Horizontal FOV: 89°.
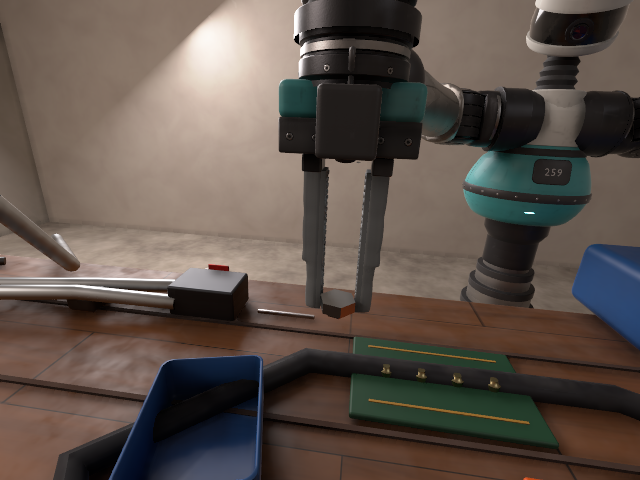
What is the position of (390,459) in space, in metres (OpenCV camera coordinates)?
(0.064, 0.198, 0.292)

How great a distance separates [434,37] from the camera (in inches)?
90.31

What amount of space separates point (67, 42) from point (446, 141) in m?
3.349

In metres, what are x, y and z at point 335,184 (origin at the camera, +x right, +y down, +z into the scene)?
(0.131, -0.467, 2.728)

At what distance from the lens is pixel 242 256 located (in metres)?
2.614

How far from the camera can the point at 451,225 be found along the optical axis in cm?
272.1

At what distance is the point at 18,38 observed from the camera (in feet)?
8.712

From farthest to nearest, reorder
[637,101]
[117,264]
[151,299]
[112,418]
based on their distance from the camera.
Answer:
1. [117,264]
2. [637,101]
3. [151,299]
4. [112,418]

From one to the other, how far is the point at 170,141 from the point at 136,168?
43.2 cm

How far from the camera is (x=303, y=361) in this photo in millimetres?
382

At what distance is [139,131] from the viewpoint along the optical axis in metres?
2.788

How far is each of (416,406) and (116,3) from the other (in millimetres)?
3355

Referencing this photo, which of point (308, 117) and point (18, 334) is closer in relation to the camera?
point (308, 117)

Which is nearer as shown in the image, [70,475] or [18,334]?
[70,475]

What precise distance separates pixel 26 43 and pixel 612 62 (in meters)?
4.451

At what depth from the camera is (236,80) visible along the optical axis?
2.553 meters

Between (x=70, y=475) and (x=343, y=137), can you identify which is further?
(x=70, y=475)

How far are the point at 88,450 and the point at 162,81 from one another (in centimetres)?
297.8

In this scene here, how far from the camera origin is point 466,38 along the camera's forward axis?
2.272m

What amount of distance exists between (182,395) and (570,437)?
396 millimetres

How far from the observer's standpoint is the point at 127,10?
8.149 ft

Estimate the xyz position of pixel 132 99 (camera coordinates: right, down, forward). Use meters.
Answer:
(-1.565, -1.173, 2.704)

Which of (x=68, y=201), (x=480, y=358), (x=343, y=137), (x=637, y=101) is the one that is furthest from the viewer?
(x=68, y=201)
